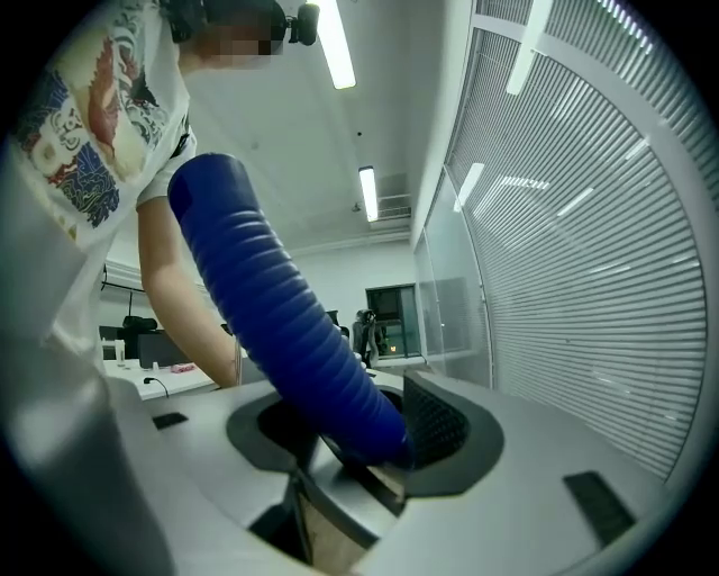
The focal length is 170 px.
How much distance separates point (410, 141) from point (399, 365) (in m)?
4.32

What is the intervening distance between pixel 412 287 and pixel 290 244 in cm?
355.9

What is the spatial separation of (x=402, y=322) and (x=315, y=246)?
9.799 feet

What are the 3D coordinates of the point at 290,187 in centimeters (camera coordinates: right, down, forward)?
(-139.4, -196.2, 287.1)

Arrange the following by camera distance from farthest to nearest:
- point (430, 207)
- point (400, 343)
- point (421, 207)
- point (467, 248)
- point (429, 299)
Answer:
point (400, 343) > point (429, 299) > point (421, 207) > point (430, 207) > point (467, 248)

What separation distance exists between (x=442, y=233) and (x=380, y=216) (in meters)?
2.10

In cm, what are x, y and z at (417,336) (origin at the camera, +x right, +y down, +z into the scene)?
(138.3, 122.5, 400.4)

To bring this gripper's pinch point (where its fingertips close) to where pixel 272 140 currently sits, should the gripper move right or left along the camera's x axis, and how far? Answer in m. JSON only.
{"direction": "left", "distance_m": 1.350}

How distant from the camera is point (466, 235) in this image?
1276 mm

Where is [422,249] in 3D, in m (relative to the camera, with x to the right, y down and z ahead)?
(1.099, -0.694, 2.896)

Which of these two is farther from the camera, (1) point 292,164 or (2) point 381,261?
(2) point 381,261

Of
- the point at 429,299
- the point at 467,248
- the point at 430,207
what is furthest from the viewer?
the point at 429,299

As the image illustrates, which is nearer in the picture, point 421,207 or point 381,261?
point 421,207

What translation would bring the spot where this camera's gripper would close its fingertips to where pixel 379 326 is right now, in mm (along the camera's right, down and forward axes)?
(445, 935, 4080)

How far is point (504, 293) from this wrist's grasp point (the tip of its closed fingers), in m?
1.20

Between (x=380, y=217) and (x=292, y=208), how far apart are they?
6.535 ft

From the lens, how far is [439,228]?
191.2 centimetres

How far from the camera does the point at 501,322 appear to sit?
3.045 ft

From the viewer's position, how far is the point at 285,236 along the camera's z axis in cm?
438.2

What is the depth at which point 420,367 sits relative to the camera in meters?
3.27

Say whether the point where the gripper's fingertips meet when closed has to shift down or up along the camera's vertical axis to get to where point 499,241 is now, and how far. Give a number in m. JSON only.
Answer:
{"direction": "up", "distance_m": 0.346}

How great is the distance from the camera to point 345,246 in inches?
167.21

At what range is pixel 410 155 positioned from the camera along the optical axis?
92.15 inches

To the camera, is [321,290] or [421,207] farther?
[321,290]

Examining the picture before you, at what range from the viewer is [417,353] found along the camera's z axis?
3.96 m

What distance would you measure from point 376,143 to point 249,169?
2.21 m

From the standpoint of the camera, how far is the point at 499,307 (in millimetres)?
948
